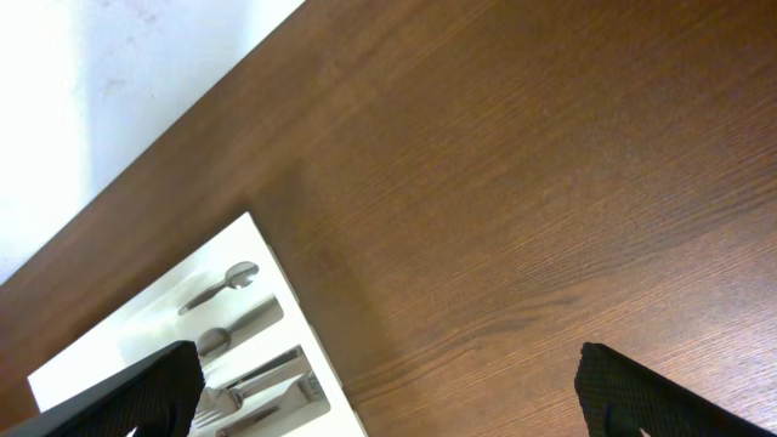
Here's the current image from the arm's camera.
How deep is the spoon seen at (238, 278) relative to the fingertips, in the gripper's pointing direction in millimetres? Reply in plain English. Measured along the approach axis, the fingertips are short of the spoon seen at (238, 278) by 320 mm.
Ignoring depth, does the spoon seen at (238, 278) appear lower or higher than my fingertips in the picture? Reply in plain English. The spoon seen at (238, 278) is higher in the picture.
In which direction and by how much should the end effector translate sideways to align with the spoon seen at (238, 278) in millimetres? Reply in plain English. Seen from the wrist camera, the spoon seen at (238, 278) is offset from the fingertips by 176 mm to the left.
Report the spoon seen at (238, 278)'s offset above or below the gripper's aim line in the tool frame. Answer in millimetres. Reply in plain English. The gripper's vertical error to the spoon seen at (238, 278), expressed in its own frame, is 188 mm down.
